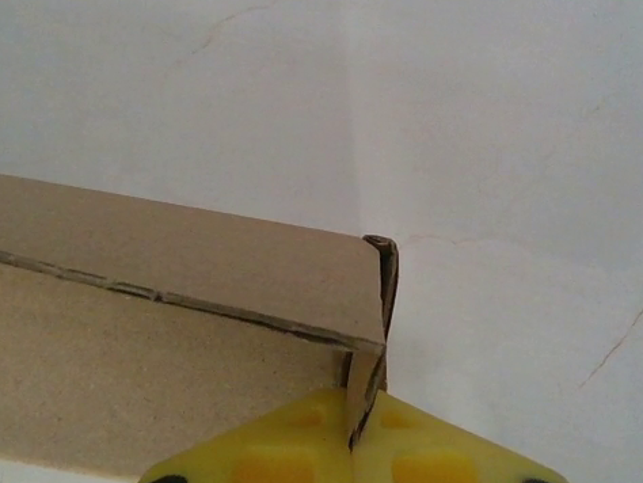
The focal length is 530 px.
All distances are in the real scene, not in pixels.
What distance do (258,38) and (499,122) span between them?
0.143m

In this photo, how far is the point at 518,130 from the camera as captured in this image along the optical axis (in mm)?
270

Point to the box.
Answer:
(117, 339)

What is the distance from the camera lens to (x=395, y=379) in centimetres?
25.1

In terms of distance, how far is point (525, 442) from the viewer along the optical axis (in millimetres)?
237

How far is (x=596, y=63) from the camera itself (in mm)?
273

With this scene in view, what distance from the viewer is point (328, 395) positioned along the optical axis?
89mm

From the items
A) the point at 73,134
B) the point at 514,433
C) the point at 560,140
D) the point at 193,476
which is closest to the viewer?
the point at 193,476

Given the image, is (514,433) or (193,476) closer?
(193,476)

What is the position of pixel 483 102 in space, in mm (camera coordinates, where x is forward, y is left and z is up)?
(276, -86, 73)

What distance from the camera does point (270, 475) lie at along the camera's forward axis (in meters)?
0.073

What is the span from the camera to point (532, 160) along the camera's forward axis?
10.45 inches

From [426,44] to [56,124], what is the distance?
0.701 feet

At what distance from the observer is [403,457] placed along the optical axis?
0.070 meters

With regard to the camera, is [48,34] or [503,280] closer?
[503,280]

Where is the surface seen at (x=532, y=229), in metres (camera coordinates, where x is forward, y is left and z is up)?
(0.258, -0.104, 0.006)
